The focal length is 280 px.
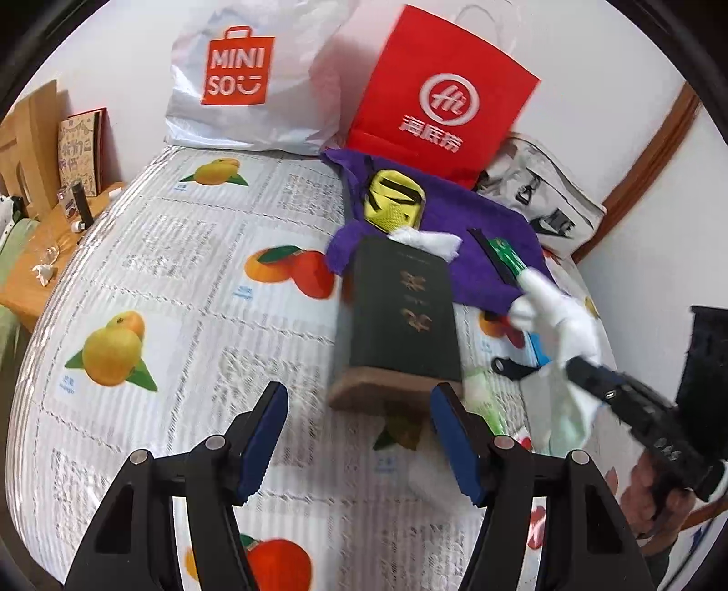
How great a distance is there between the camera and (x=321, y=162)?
35.7 centimetres

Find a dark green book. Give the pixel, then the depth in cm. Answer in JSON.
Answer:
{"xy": [401, 313], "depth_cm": 17.6}

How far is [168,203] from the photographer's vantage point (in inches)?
9.12

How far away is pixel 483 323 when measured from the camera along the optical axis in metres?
0.29

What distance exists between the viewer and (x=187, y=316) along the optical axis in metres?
0.19

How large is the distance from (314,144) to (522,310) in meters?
0.33

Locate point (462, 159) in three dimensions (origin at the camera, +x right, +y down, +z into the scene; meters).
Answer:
(0.166, -0.251, 0.376)

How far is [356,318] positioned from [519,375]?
22.4cm

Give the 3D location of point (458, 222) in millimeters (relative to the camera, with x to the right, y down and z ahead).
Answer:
(149, -140, 386)

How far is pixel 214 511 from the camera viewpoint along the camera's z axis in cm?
4.7

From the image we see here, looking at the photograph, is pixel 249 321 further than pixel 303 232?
No

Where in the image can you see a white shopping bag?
(246, 82)

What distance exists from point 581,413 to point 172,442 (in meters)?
0.27

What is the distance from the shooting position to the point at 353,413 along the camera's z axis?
19.6 cm

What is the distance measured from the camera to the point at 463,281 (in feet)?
0.87

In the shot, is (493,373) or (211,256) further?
(493,373)

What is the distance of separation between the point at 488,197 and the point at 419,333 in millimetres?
422

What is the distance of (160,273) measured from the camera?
0.635ft

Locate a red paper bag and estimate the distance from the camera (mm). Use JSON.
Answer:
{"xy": [437, 95], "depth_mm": 291}

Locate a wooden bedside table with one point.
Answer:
[24, 285]

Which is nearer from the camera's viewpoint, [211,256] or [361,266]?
[361,266]
